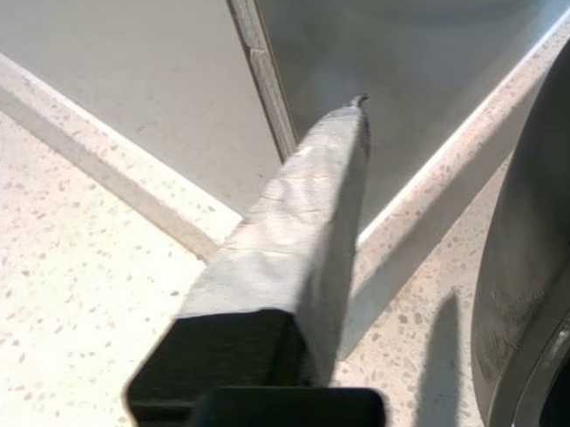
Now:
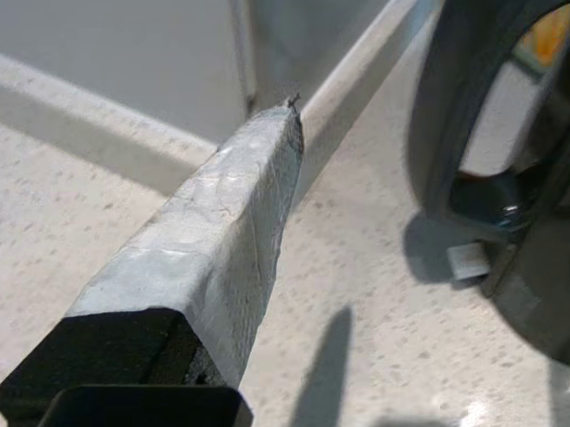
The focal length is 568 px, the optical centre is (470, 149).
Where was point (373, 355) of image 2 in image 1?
out of view
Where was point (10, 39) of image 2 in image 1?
[93, 105]
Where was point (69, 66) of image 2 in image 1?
[141, 138]
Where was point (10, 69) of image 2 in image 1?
[97, 134]
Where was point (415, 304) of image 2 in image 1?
out of view
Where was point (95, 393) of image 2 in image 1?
on the gripper
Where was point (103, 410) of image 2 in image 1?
on the gripper
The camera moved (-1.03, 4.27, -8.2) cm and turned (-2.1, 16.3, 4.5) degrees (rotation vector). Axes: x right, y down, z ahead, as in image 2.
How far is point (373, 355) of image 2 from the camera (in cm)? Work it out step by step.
Match in image 1: out of view, so can't triangulate
Estimated depth ~ 28.2 cm
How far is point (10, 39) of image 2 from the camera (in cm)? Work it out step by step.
Match in image 1: (93, 105)
Lens distortion: too large to triangulate
Estimated depth ~ 28.3 cm
